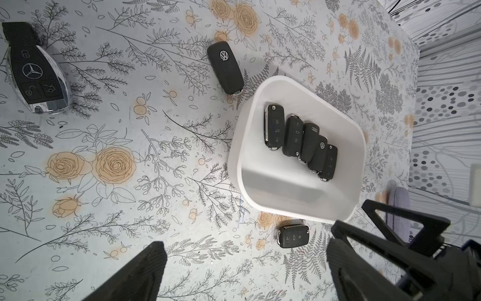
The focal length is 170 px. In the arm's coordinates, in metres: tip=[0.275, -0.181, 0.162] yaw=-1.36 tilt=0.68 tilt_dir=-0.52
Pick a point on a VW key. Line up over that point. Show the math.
VW key: at (225, 68)
Going straight down, the gripper lands at: (190, 193)
Error right in the image: about 0.042 m
Error up in the image: about 0.160 m
Image right, in the arm's axes = (cos(yaw), sin(yaw)) = (cos(-1.36), sin(-1.36)) = (0.209, -0.978)
Image up, in the arm's axes = (-sin(yaw), cos(yaw)) = (0.978, 0.209)
Move = error right * image right + error up * image up = 0.042 * (0.209, -0.978) + 0.160 * (0.978, 0.209) = (0.165, -0.008) m
New position = tip + move = (0.275, -0.181) + (0.165, -0.008) = (0.440, -0.189) m
Distance to move = sqrt(0.165^2 + (-0.008)^2) = 0.165 m
Lined up to begin with (within 0.02 m)? 0.165 >= 0.02, so no
